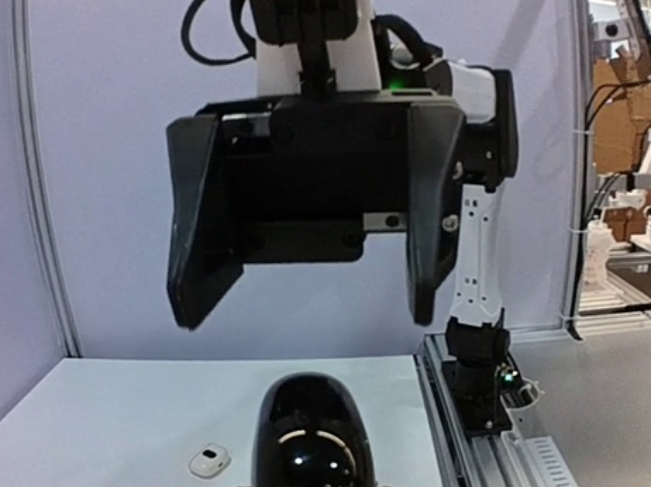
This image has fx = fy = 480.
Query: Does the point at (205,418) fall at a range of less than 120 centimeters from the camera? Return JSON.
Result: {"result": true}
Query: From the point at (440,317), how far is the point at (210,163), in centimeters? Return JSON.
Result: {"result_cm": 78.7}
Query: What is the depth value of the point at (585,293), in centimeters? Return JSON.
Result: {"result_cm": 101.5}
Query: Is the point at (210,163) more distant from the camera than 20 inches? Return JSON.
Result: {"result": false}
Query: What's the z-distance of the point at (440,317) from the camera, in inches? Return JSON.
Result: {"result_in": 34.8}
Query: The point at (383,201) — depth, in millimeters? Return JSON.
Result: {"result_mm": 192}
